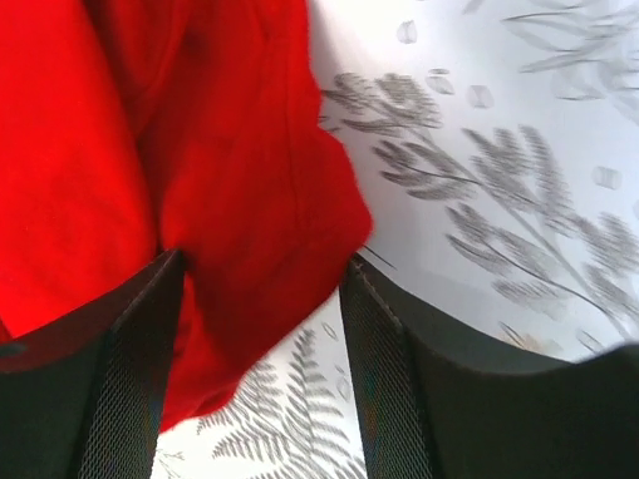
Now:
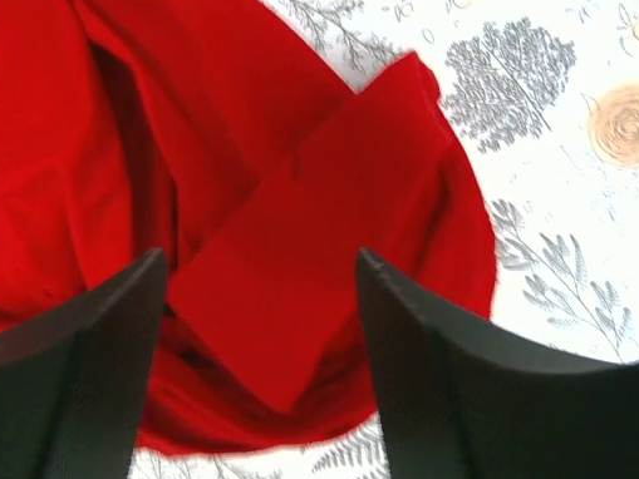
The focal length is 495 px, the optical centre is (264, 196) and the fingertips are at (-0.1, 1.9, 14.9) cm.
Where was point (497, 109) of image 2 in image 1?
out of view
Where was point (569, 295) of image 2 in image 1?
[535, 244]
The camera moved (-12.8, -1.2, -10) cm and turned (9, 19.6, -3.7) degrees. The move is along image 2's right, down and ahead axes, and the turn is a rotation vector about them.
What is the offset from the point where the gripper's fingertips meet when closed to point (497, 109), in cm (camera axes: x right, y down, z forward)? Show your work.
Same point in image 1: out of view, so can't triangulate
Depth by eye ~ 23.5 cm
Right of the camera = (x - centre x) * depth / focal length = (497 - 264) * 23.5 / 495 = 11.1 cm
Down from the camera = (y - centre y) * depth / focal length = (109 - 196) * 23.5 / 495 = -4.1 cm
From the fingertips = (right, down, depth) - fingertips = (11.1, -4.1, 23.5) - (-0.1, 1.9, 14.9) = (11.2, -6.0, 8.6) cm
Is that point where the fingertips would close? no
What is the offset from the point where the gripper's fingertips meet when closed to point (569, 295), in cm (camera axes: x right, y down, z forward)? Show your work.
Same point in image 1: (535, 244)
Lens distortion: small
With the camera's turn undone = (535, 244) rotated by (-9, -19.6, 3.7) degrees = (342, 326)
Shift in x = 342 - 569 = -227 px
Pixels from centre = 342 - 264 = 78 px
Depth = (focal length * move right - pixels from centre * move ahead) / shift = (495 * (-12.8) - 78 * (-10)) / (-227) = (-6336 - (-780)) / (-227) = -5556 / (-227) = 24.5 cm
Right of the camera ~ 15.3 cm
Down from the camera ~ 5.0 cm
From the fingertips = (right, down, depth) - fingertips = (15.3, 5.0, 24.5) - (-0.1, 1.9, 14.9) = (15.4, 3.1, 9.6) cm
Is that point where the fingertips would close? no
